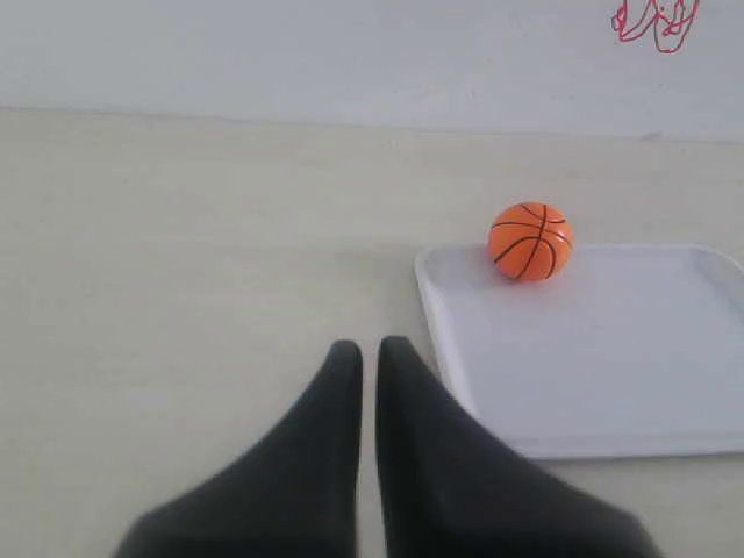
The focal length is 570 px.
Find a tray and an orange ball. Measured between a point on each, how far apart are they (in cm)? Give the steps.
Tray: at (628, 372), depth ~ 37.1 cm
Orange ball: at (531, 241), depth ~ 40.9 cm
Difference across the image ~ 9.9 cm
Depth difference = 40.9 - 37.1 = 3.8 cm
Straight-line distance = sqrt(difference across the image**2 + depth difference**2) = sqrt(9.9**2 + 3.8**2) = 10.6 cm
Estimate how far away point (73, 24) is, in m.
0.581
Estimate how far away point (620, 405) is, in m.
0.348
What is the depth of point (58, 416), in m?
0.319
